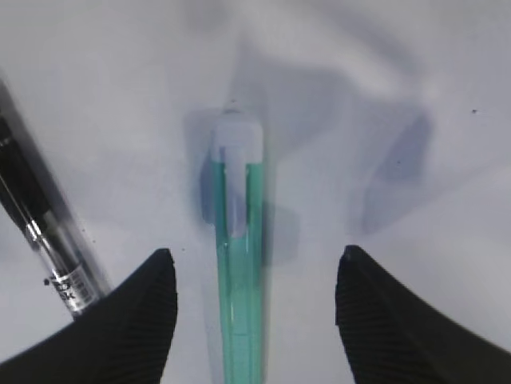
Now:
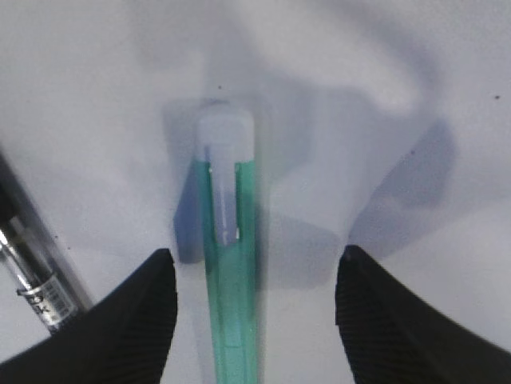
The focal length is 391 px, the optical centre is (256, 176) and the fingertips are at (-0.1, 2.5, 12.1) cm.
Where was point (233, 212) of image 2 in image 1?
[243, 209]
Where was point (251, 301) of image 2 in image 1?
[258, 290]
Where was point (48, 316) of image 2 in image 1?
[73, 302]
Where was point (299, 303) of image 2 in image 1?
[301, 293]
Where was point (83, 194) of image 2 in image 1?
[109, 191]
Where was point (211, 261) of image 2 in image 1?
[222, 254]
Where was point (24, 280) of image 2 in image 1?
[54, 268]
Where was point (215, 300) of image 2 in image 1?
[225, 289]
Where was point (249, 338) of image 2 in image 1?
[255, 325]
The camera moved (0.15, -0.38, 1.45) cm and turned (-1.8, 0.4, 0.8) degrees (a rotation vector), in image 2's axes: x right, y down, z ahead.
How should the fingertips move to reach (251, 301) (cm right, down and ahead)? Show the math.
In image 1: (258, 290)
Lens distortion: small
Corrected for the turn = (258, 290) rotated by (1.8, -0.4, -0.8) degrees = (257, 277)
Parallax in y = 277 − 301 = -24 px
Pixels from centre = 277 − 176 = 101 px
Depth = (focal length × move down − pixels from centre × move ahead) ÷ parallax = (391 × (-0.38) − 101 × 1.45) ÷ (-24) = (-148.58 − 146.45) ÷ (-24) = -295.03 ÷ (-24) = 12.3 cm
Right of the camera = (x − centre x) × depth ÷ focal length = (251 − 256) × 12.3 ÷ 391 = -0.2 cm
Down from the camera = (y − centre y) × depth ÷ focal length = (301 − 176) × 12.3 ÷ 391 = 3.9 cm
Offset = (right, down, depth) − fingertips = (-0.2, 3.9, 12.3) − (-0.1, 2.5, 12.1) = (-0.1, 1.4, 0.2) cm
Between the fingers? maybe
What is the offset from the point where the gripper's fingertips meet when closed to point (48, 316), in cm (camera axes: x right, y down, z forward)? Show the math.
In image 1: (73, 302)
Lens distortion: small
Corrected for the turn = (73, 302) rotated by (1.8, -0.4, -0.8) degrees = (73, 291)
Parallax in x = 73 − 48 = 25 px
Pixels from centre = 73 − 256 = -183 px
Depth = (focal length × move right − pixels from centre × move ahead) ÷ parallax = (391 × 0.15 − (-183) × 1.45) ÷ 25 = (58.65 − (-265.35)) ÷ 25 = 324 ÷ 25 = 13.0 cm
Right of the camera = (x − centre x) × depth ÷ focal length = (48 − 256) × 13.0 ÷ 391 = -6.9 cm
Down from the camera = (y − centre y) × depth ÷ focal length = (316 − 176) × 13.0 ÷ 391 = 4.7 cm
Offset = (right, down, depth) − fingertips = (-6.9, 4.7, 13.0) − (-0.1, 2.5, 12.1) = (-6.8, 2.2, 0.9) cm
Between the fingers? no
